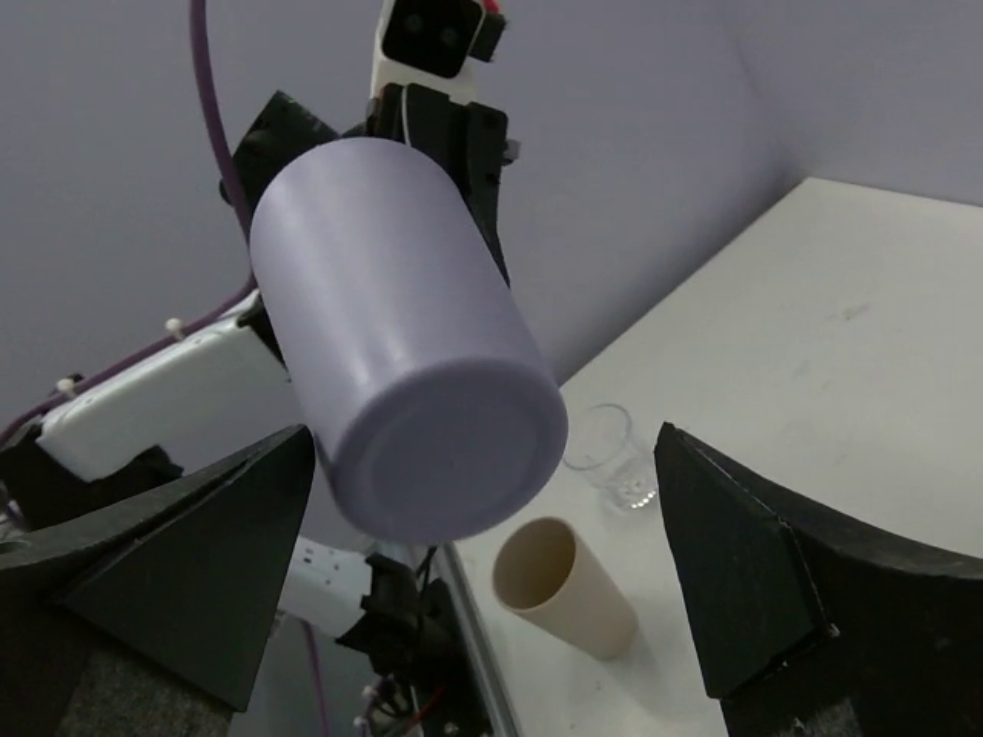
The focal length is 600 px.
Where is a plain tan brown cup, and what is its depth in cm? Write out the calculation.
Pixel: (541, 556)
Edges: (508, 538), (622, 652)
Size in the image = √((622 − 508)² + (652 − 538)²) = 161 px
Real size ≈ 14.5 cm
Distance = focal length × real size / size in the image = 600 × 14.5 / 161 = 54.0 cm
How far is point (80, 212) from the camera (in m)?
0.640
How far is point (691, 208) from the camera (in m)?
0.874
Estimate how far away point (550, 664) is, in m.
0.579
